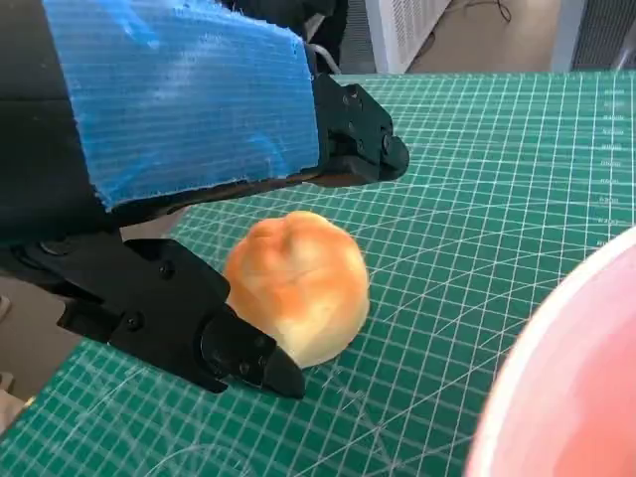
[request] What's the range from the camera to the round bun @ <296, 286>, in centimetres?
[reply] 16.1 centimetres
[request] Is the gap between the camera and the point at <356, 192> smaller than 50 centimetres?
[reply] yes
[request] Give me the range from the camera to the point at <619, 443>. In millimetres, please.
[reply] 117 millimetres
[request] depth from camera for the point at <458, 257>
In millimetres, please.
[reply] 205 millimetres
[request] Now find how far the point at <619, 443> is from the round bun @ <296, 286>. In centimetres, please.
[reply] 11.7 centimetres
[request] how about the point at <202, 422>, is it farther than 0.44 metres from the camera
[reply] no
